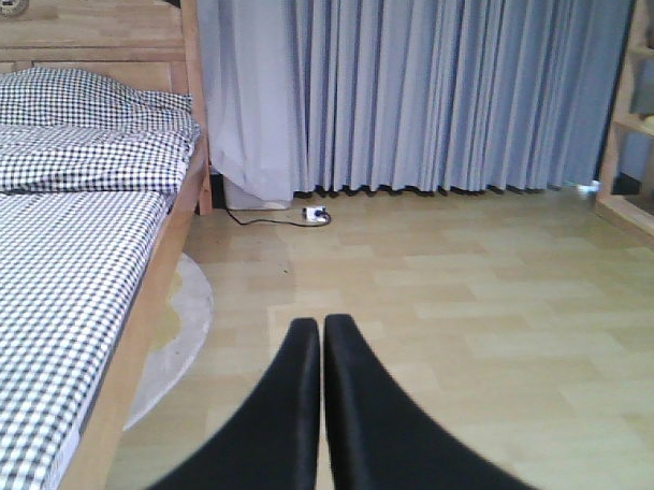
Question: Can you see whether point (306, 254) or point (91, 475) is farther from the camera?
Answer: Point (306, 254).

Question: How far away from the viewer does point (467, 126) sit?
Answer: 2.77 m.

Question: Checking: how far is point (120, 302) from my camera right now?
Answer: 1.05 m.

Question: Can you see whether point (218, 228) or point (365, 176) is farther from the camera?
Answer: Point (365, 176).

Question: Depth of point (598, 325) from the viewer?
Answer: 1.84 m.

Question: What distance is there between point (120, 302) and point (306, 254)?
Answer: 1.24 m.

